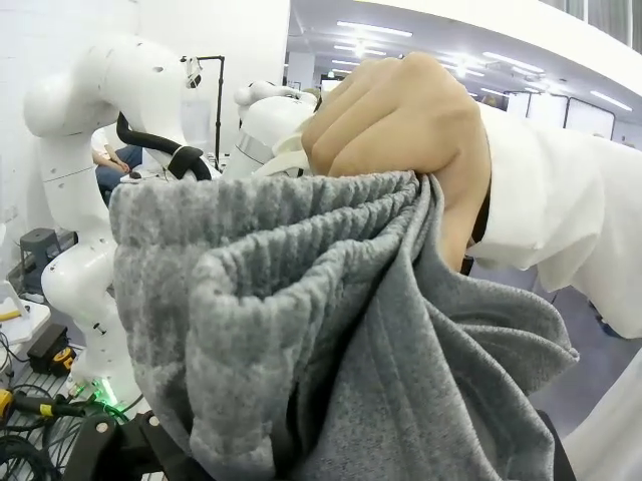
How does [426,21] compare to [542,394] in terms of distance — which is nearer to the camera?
[542,394]

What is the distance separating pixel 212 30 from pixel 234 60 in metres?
0.46

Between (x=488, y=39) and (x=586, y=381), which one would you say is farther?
(x=488, y=39)

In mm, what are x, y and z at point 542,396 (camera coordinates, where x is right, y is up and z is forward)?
(1290, -859, 1735)

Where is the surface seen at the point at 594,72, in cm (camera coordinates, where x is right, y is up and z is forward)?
(342.7, 222.8, 324.2)

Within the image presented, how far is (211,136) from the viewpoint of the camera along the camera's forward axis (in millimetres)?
2329

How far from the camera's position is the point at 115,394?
26.83 inches

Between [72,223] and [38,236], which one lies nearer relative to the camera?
[72,223]

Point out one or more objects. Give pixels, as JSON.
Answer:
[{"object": "ribbed waistband", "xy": [261, 230]}]

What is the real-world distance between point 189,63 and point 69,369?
6.853ft

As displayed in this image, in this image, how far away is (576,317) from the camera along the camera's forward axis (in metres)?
2.52

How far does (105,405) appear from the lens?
66.2 cm

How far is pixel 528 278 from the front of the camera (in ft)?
10.67

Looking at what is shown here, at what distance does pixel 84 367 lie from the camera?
2.200 feet

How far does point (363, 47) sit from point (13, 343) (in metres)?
6.50

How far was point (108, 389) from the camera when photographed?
0.67 meters

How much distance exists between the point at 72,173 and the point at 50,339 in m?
0.52

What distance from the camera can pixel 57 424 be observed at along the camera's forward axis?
58.2cm
